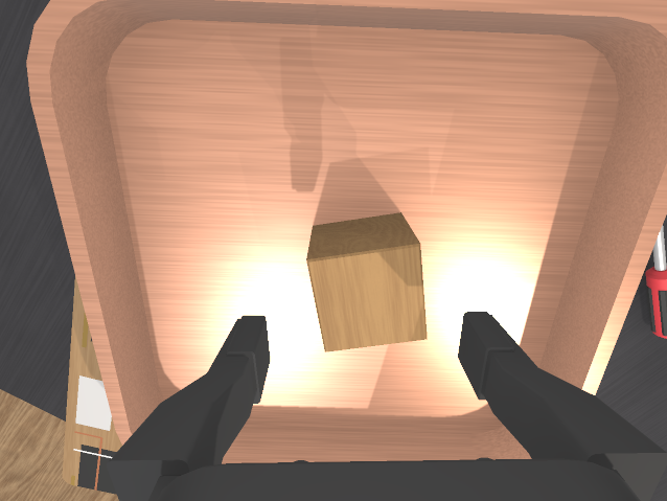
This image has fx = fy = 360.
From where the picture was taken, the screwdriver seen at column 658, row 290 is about 192 mm away.
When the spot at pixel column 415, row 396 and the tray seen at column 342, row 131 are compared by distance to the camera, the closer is the tray seen at column 342, row 131.
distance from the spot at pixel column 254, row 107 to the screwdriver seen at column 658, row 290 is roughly 229 mm
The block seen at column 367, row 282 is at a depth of 147 mm.
